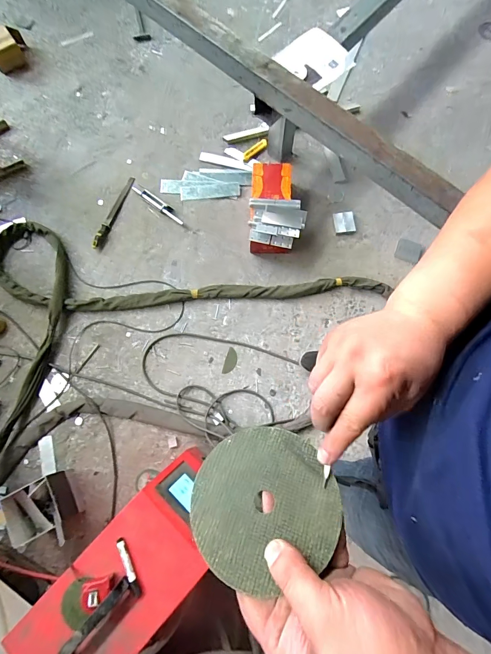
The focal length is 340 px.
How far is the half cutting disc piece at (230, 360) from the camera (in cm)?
133.1
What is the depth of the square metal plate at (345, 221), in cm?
143.8
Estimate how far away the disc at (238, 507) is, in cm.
26.6
